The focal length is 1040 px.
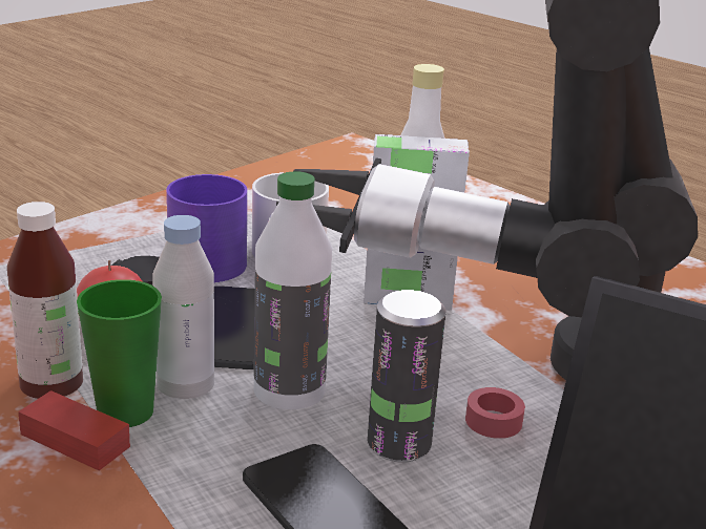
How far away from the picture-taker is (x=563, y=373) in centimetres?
96.2

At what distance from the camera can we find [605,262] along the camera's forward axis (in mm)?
864

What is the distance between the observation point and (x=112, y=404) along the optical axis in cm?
84.8

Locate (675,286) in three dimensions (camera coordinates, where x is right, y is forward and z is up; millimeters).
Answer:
(352, 1152, -24)

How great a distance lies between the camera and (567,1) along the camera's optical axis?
80.2 cm

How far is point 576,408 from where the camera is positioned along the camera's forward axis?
0.691 m

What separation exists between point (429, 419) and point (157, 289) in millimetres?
245

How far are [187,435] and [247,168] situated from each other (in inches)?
23.78

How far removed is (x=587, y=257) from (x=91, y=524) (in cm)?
44.5

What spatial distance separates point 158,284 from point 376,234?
0.633ft

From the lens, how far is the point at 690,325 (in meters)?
0.657

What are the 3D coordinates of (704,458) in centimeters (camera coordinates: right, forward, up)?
(22.0, 65.9, -12.1)

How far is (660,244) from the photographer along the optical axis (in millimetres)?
879

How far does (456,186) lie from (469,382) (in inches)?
7.59

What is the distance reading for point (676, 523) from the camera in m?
0.669

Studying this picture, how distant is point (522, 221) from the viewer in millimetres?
889

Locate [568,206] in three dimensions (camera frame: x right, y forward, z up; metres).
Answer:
(0.179, 0.872, 0.048)

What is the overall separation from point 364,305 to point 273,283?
0.239 m
